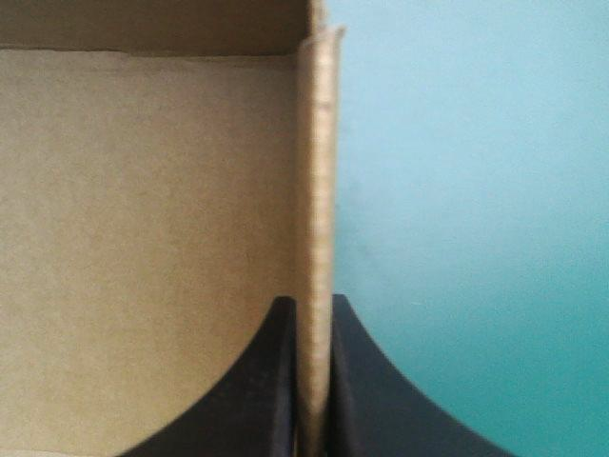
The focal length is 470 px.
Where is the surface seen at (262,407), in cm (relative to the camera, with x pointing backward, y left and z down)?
(-7.2, 0.6, 3.1)

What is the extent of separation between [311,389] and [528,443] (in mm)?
232

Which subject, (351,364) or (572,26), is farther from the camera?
(572,26)

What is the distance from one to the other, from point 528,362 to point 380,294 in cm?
9.0

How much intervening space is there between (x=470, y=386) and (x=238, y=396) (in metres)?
0.21

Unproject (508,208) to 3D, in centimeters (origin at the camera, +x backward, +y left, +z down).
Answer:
(-24.8, -10.8, 0.1)

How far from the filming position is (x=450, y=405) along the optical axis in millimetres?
254

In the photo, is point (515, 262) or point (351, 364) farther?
point (515, 262)

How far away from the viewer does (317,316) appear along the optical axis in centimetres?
8.6

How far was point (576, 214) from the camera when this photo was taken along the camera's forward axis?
0.823 ft

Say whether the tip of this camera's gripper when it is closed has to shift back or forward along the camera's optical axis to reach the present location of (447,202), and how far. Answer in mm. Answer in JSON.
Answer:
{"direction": "forward", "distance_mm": 124}

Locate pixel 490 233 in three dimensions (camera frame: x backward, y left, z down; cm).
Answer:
(-24.9, -9.9, 1.4)

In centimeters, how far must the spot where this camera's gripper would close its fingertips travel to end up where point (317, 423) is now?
3.6

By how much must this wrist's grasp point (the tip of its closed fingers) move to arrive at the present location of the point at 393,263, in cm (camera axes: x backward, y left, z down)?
(-12.4, -4.6, -0.2)

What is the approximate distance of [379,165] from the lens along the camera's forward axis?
0.792 ft

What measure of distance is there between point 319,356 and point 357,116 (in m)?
0.17

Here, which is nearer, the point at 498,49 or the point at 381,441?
the point at 381,441

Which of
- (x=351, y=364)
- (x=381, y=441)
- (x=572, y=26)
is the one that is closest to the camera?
(x=381, y=441)

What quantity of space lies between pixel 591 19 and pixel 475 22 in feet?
0.19

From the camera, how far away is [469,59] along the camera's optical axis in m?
0.24

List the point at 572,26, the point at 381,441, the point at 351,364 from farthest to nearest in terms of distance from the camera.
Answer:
the point at 572,26 → the point at 351,364 → the point at 381,441

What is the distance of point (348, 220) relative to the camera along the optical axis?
242 mm

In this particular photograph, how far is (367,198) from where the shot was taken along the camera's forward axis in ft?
0.80

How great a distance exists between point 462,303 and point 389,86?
0.396 ft

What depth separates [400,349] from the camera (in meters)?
0.25

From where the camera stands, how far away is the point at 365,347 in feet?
0.30

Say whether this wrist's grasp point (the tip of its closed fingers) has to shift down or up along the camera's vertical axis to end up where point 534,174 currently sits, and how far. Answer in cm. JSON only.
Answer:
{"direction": "up", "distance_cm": 4.9}
